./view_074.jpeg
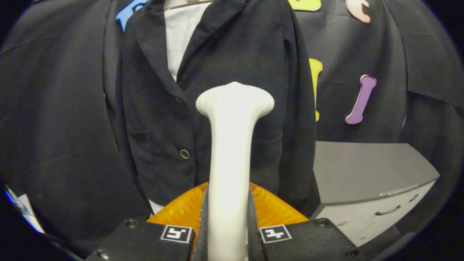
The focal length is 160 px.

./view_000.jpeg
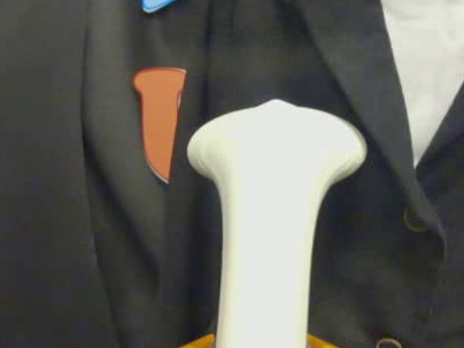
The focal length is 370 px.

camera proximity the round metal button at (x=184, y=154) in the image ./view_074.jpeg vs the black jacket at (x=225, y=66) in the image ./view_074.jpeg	the black jacket
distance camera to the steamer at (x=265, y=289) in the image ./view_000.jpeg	12 centimetres
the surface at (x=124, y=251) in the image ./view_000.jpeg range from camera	94 centimetres
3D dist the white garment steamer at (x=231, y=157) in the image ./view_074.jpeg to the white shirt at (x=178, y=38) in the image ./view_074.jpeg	28 centimetres
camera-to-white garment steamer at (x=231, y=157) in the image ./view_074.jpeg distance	13 centimetres
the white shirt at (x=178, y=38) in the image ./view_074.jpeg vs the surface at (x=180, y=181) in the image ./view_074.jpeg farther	the surface at (x=180, y=181) in the image ./view_074.jpeg
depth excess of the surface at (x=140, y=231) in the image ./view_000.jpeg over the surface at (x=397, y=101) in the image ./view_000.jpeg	64 centimetres
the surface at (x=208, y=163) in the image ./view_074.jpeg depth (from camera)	29 centimetres
